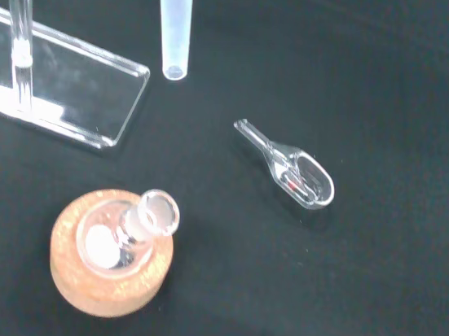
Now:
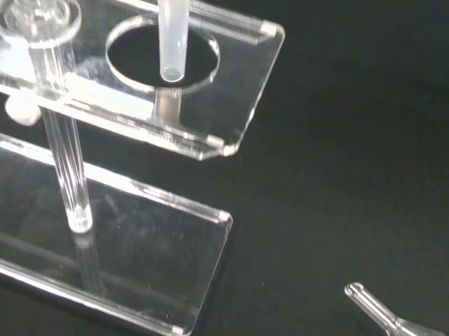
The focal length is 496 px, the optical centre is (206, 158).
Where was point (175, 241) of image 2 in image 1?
[103, 83]
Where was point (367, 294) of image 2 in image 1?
[249, 126]
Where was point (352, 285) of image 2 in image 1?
[239, 120]
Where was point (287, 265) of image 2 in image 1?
[192, 107]
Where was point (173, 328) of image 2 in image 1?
[102, 137]
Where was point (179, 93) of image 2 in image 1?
out of view
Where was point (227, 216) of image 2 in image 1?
[145, 69]
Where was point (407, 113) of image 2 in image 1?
[290, 15]
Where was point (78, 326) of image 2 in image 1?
[23, 132]
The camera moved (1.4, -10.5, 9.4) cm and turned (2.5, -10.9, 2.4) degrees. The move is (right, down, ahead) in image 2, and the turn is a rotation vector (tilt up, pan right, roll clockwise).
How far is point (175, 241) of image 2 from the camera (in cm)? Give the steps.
Match in image 1: (103, 83)
Lens distortion: small
Without the rotation = (103, 83) rotated by (-2.5, 10.9, -2.4) degrees = (197, 109)
Disparity in y = 109 - 241 = -132 px
Pixels from centre = 109 - 158 = -49 px
Depth = (focal length * move down - pixels from centre * move ahead) / disparity = (496 * (-10.5) - (-49) * 9.4) / (-132) = (-5208 - (-460.6)) / (-132) = -4747.4 / (-132) = 36.0 cm
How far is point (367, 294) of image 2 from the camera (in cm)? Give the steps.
Match in image 1: (249, 126)
Lens distortion: small
Without the rotation = (249, 126) rotated by (-2.5, 10.9, -2.4) degrees = (346, 143)
Disparity in y = 143 - 294 = -151 px
Pixels from centre = 143 - 158 = -15 px
Depth = (focal length * move down - pixels from centre * move ahead) / disparity = (496 * (-10.5) - (-15) * 9.4) / (-151) = (-5208 - (-141)) / (-151) = -5067 / (-151) = 33.6 cm
